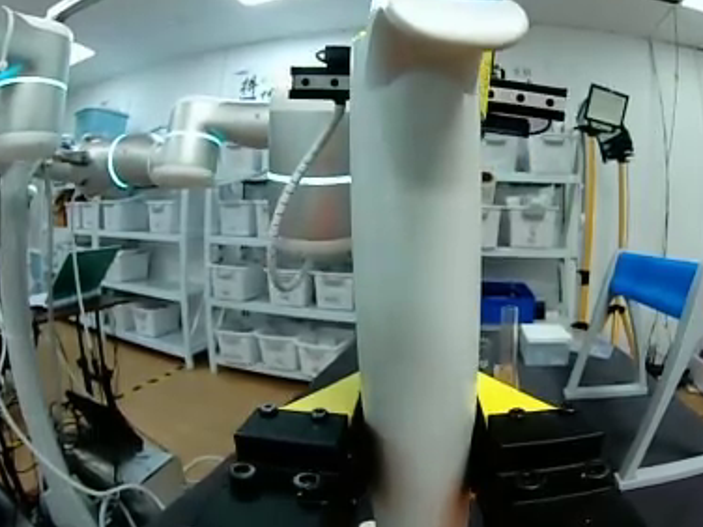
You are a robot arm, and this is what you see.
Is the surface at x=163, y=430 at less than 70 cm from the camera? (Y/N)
N
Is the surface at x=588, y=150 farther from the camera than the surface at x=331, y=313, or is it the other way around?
The surface at x=331, y=313
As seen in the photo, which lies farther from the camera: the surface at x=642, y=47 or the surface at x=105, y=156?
The surface at x=642, y=47
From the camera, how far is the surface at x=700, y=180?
204 cm
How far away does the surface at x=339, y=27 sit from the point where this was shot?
273 cm
